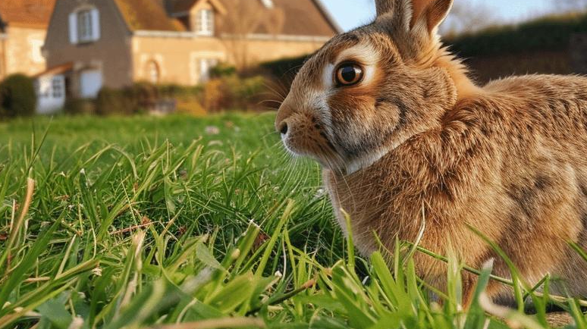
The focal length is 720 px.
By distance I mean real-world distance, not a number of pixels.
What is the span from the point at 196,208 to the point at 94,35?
34711mm

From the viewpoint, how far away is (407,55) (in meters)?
2.26

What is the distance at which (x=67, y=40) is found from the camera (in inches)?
1454

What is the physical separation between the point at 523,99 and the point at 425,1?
1.44 ft

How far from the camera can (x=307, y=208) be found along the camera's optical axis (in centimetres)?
264

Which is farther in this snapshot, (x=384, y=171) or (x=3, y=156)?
(x=3, y=156)

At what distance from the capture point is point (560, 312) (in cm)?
219

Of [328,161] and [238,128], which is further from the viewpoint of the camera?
[238,128]

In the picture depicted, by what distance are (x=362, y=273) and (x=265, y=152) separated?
1261 millimetres

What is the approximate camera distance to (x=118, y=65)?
33410mm

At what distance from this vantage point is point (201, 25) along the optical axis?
33.7m

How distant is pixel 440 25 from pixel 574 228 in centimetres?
70

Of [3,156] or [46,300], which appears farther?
[3,156]

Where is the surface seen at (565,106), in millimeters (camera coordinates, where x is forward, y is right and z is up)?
(2308, 813, 179)

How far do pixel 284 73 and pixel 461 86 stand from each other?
927 millimetres

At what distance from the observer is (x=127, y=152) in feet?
9.72

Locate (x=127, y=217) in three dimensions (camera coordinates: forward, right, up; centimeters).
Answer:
(226, -53, -17)

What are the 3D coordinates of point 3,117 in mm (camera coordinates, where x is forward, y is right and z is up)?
(27322, -11493, 1857)

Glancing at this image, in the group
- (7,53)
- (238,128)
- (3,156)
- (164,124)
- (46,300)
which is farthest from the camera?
(7,53)

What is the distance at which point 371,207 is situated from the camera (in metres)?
2.19

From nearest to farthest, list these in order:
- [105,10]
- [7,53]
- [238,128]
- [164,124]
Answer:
[238,128]
[164,124]
[105,10]
[7,53]

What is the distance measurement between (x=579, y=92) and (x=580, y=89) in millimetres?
38

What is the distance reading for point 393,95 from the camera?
219 centimetres
